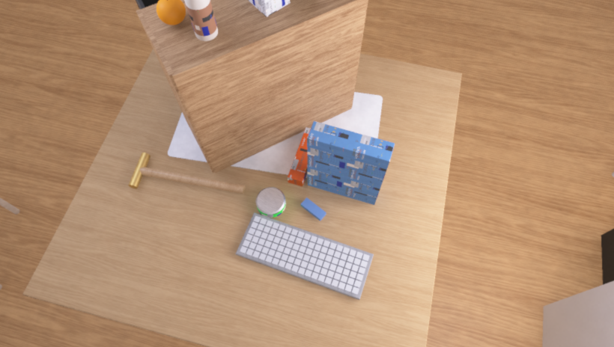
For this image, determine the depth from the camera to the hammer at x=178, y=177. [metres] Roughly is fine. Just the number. 1.3
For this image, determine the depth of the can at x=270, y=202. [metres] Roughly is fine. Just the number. 1.3
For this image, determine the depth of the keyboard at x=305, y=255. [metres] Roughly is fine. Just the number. 1.2
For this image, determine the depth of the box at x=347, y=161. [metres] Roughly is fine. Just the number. 1.1
